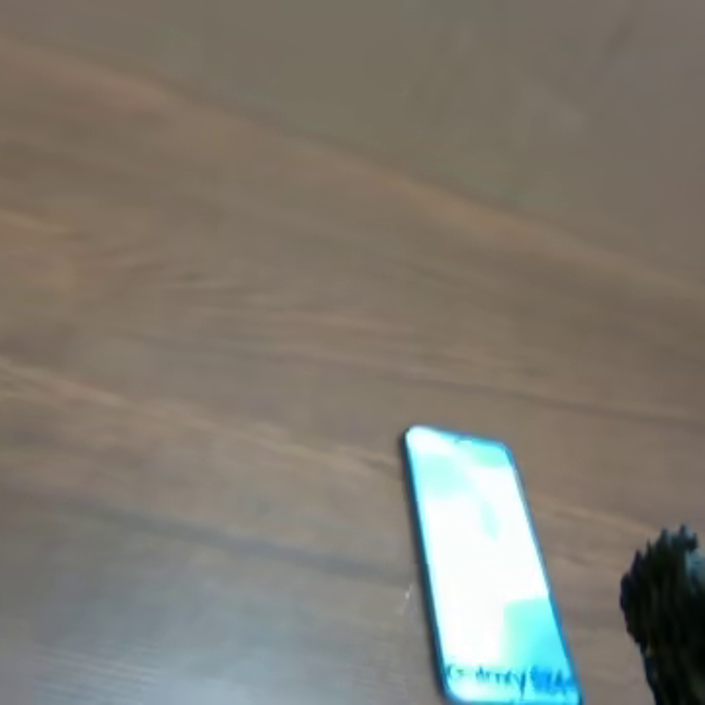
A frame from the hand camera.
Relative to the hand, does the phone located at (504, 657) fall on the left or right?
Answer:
Right for the phone located at (504, 657).
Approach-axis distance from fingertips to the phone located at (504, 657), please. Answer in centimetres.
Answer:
Approx. 14.2 cm.
